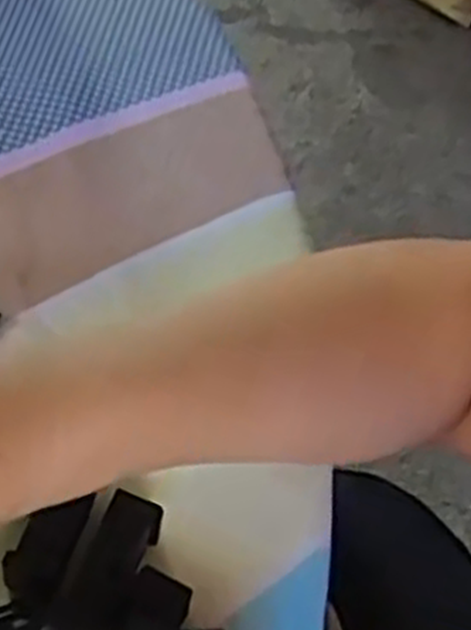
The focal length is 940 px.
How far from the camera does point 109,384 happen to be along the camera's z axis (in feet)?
0.92

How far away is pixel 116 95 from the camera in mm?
474

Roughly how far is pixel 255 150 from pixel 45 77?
0.379ft

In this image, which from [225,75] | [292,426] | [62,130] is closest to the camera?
[292,426]

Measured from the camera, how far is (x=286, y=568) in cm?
33.1

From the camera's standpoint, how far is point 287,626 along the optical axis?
320 millimetres

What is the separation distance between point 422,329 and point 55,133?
20.6cm

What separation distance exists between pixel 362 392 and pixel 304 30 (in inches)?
69.68

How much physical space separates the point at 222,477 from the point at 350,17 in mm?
1807

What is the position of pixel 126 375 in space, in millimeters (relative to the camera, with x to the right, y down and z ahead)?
(-33, 18, 287)

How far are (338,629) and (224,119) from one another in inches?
10.55

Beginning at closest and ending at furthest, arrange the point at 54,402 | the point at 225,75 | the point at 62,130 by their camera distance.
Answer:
the point at 54,402 → the point at 62,130 → the point at 225,75

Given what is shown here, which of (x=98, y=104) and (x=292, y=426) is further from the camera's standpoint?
(x=98, y=104)

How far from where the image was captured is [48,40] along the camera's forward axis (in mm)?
496

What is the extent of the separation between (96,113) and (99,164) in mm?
41

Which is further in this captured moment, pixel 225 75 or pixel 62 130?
pixel 225 75

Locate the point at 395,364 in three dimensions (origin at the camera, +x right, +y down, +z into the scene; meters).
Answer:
(0.054, 0.017, 0.333)

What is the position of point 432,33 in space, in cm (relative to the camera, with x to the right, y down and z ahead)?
(40.2, -58.2, 197.6)

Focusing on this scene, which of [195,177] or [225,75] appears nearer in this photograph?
[195,177]

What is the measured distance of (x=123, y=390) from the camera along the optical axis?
0.28 meters

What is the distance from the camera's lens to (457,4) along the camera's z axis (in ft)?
6.46

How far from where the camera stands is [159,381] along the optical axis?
29.2 centimetres

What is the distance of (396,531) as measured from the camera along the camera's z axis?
0.63 m
